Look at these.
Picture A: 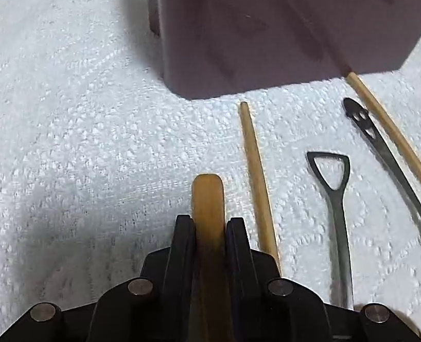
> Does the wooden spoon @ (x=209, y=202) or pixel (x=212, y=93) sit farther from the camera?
Pixel (x=212, y=93).
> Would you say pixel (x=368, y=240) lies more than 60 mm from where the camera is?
Yes.
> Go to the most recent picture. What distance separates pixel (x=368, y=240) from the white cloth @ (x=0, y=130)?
192 mm.
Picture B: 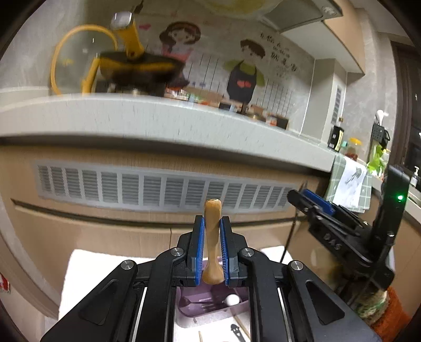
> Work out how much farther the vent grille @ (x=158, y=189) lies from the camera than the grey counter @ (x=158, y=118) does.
69 mm.
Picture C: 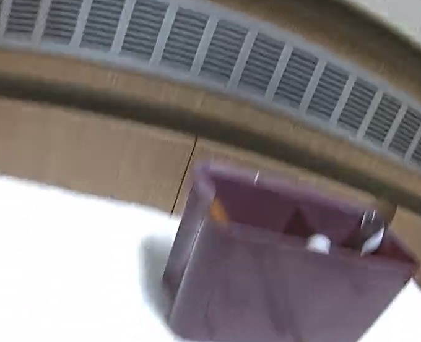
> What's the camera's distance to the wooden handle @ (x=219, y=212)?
223 mm.
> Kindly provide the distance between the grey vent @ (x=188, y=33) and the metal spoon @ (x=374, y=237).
244 mm.
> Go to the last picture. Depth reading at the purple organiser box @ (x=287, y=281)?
238 mm.
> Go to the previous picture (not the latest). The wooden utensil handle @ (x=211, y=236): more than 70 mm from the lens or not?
Yes.
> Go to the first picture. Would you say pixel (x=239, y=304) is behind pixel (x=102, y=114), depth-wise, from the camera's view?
No.
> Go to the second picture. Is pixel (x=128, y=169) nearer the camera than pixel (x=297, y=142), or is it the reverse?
Pixel (x=128, y=169).
